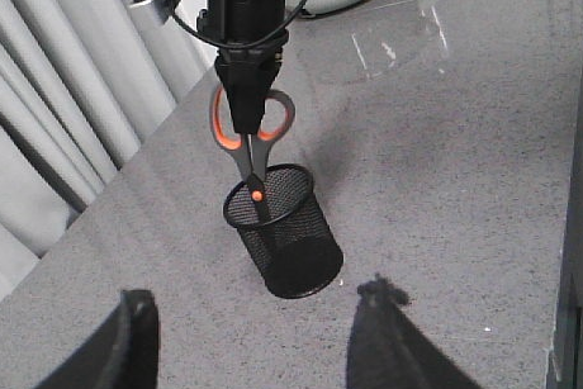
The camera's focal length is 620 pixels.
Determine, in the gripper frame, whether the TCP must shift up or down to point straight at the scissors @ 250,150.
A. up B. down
B. down
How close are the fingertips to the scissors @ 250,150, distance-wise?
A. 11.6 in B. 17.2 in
B. 17.2 in
